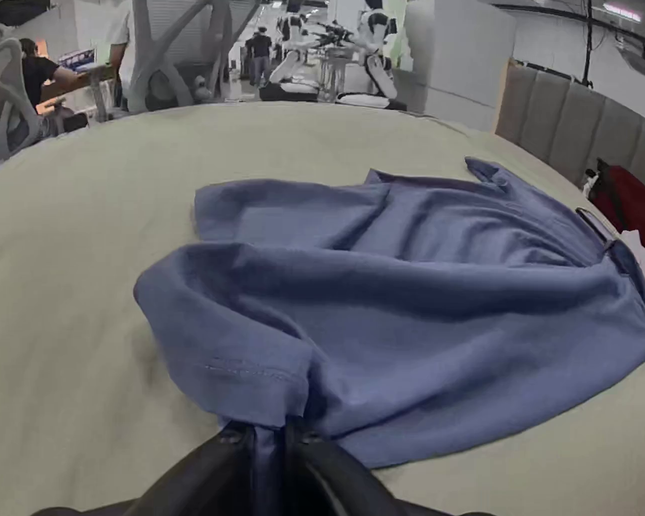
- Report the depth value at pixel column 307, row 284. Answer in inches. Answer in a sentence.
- The picture puts pixel column 307, row 284 at a depth of 5.5 inches.
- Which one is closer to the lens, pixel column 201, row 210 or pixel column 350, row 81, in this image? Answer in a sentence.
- Looking at pixel column 201, row 210 and pixel column 350, row 81, the camera sits closer to pixel column 201, row 210.
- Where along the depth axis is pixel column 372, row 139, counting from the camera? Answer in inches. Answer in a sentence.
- The depth of pixel column 372, row 139 is 20.4 inches.
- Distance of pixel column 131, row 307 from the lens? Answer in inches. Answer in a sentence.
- The z-distance from the camera to pixel column 131, row 307 is 5.7 inches.
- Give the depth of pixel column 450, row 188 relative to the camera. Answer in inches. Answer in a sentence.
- In this image, the depth of pixel column 450, row 188 is roughly 12.2 inches.
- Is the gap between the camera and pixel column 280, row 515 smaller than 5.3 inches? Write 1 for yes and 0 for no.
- 1
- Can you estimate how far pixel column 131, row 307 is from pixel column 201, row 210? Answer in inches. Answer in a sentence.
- Measured point to point, pixel column 201, row 210 and pixel column 131, row 307 are 3.8 inches apart.
